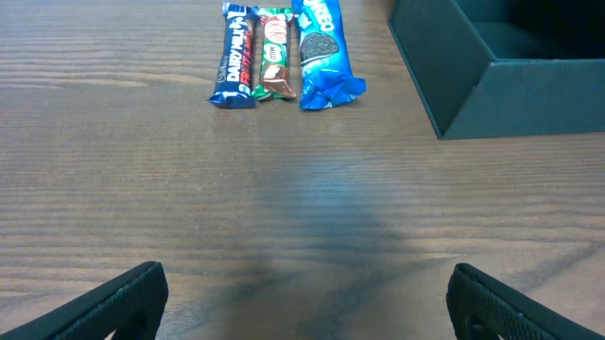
- camera range to the point at (220, 273) (cm): 19.4
- depth to the point at (452, 219) (cm): 22.1
- the point at (56, 241) range from camera (cm): 20.1
